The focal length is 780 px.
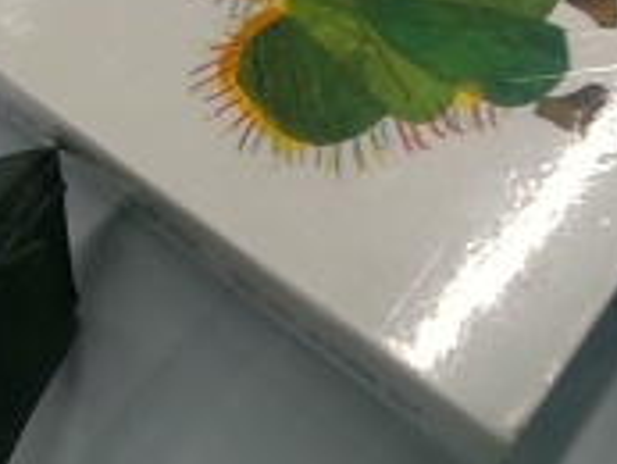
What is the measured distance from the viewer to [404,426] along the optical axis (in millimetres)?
125

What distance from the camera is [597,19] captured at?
0.327 feet

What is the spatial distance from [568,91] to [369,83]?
0.082 ft

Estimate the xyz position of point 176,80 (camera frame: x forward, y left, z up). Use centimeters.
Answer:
(9.9, 1.7, 2.0)

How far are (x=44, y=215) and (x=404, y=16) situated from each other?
5.3 cm

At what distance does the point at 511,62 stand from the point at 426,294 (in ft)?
0.108

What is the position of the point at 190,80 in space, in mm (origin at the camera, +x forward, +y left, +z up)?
(99, 15, 20)

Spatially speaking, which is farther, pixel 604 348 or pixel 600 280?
pixel 604 348

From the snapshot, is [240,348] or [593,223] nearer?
[593,223]

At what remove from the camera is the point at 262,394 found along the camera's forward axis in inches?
5.00

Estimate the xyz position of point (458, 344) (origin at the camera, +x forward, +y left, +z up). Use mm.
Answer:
(86, -16, -12)

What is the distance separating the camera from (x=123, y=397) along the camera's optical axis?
122mm

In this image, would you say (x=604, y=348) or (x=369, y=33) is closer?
(x=369, y=33)

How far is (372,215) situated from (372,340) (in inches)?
0.58

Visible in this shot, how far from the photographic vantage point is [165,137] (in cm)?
9.7

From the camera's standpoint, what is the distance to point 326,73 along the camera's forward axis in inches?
3.89

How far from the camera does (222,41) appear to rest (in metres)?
0.101

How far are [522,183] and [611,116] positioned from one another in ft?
0.049

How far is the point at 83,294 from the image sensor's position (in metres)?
0.121

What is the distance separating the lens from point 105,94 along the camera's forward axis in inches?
3.90

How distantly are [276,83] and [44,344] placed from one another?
44 mm
